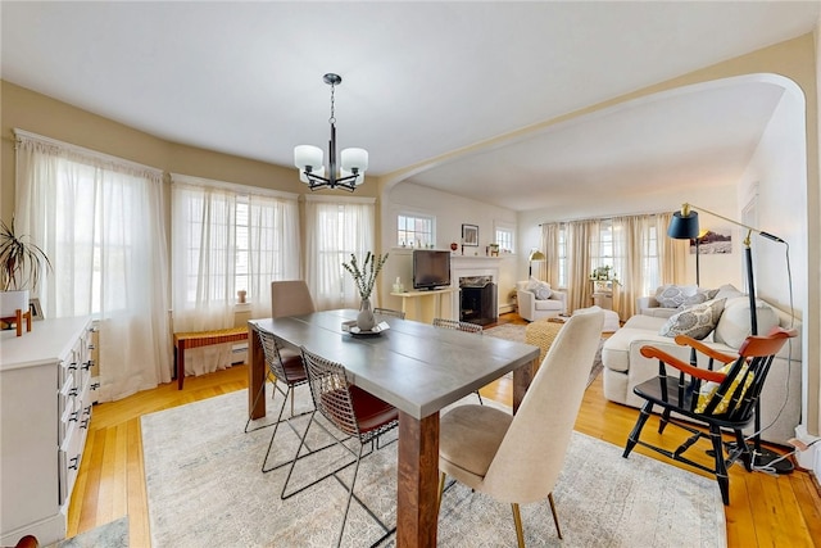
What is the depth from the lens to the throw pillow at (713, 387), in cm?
161.6
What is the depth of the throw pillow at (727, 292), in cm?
359.1
